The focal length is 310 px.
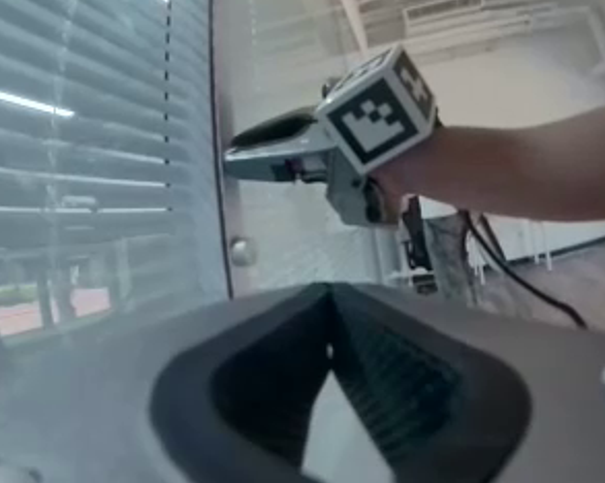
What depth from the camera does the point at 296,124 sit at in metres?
0.31

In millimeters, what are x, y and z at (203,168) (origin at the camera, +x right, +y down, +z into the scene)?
(-105, -73, 315)

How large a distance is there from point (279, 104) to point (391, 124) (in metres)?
0.36

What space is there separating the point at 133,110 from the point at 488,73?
3.61 m

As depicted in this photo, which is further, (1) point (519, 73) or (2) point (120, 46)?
(1) point (519, 73)

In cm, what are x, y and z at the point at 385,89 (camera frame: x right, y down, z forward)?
(5.8, -10.1, 19.0)

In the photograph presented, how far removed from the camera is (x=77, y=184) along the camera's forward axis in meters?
0.20

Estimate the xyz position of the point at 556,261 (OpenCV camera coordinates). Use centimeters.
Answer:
(254.9, 37.8, 277.4)

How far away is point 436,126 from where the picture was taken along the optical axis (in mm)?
242

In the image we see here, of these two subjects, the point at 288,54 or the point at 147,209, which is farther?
the point at 288,54

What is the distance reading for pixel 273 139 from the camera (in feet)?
1.06

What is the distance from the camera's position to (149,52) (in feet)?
0.79

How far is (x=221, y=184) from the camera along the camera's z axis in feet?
1.05

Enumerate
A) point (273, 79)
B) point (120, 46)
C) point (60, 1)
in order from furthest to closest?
point (273, 79), point (120, 46), point (60, 1)

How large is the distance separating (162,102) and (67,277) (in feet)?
0.57

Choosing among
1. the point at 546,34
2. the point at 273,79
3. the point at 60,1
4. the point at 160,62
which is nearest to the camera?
the point at 60,1

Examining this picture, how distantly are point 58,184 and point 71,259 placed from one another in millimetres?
51

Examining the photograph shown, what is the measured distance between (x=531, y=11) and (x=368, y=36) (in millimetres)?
1757

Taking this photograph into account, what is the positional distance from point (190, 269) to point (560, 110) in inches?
145.89

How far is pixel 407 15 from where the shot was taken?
237.7 cm

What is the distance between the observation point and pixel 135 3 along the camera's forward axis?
8.42 inches

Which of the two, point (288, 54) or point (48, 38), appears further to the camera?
point (288, 54)

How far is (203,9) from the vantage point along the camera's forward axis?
11.71 inches
